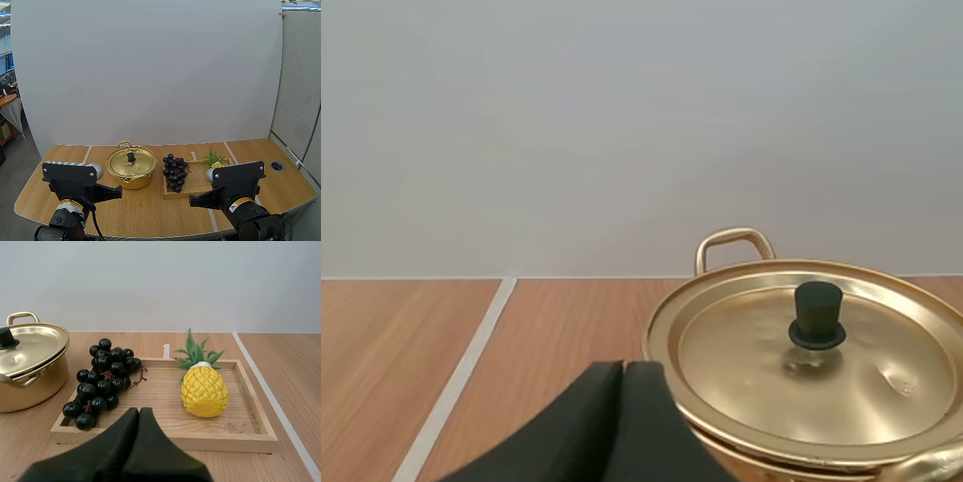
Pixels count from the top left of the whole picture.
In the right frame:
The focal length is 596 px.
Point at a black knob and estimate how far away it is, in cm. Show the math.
Location: (820, 315)
Opposite edges: (818, 282), (818, 349)
Size in the image = 349 - 282 = 67 px
True size ≈ 3.2 cm
Distance = focal length × true size / size in the image = 596 × 3.2 / 67 = 28.5 cm
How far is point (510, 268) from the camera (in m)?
0.503
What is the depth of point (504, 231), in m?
0.488
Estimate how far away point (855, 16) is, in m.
0.415
